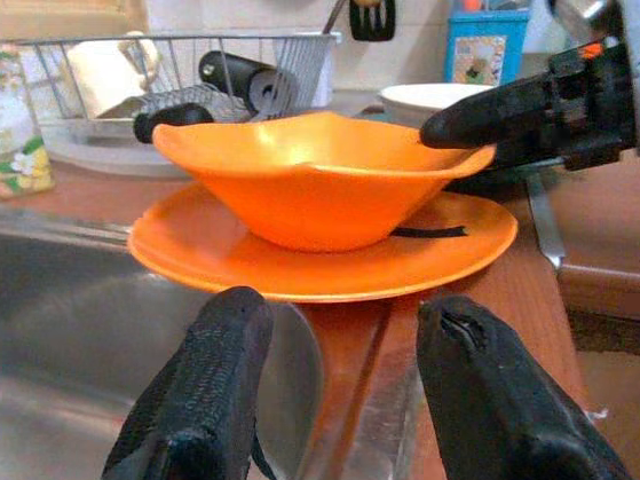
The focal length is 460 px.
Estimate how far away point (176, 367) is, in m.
0.070
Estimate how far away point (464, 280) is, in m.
0.251
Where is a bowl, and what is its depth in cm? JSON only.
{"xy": [320, 182], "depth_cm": 19.0}
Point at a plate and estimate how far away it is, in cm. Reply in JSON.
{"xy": [189, 237], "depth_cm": 26.1}
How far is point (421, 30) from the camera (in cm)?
72.8
